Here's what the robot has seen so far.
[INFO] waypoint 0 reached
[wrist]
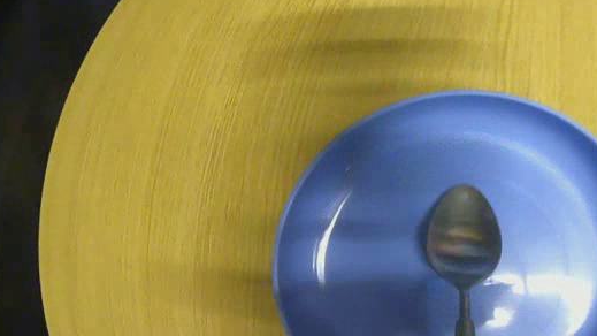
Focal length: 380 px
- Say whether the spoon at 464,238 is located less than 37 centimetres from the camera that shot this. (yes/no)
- yes
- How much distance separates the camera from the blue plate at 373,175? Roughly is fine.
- 21 centimetres
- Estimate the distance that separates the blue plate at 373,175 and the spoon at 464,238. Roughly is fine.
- 7 centimetres
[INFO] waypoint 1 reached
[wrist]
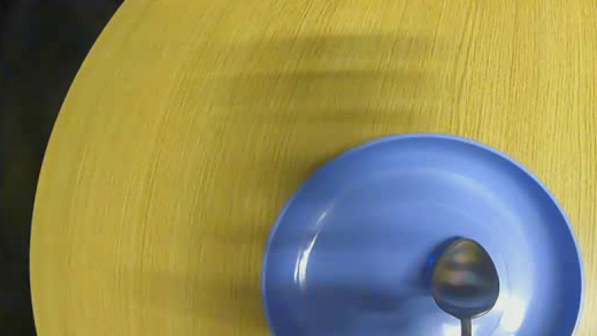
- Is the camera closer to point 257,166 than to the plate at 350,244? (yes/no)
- no
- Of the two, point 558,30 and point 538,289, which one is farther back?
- point 558,30
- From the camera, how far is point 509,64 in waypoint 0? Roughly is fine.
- 21 centimetres
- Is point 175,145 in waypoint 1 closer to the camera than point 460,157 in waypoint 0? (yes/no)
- no
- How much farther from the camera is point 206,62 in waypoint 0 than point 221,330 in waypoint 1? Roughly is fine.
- 5 centimetres
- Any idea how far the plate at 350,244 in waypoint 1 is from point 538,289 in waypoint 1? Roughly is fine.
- 13 centimetres
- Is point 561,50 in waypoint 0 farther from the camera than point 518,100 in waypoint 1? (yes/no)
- no
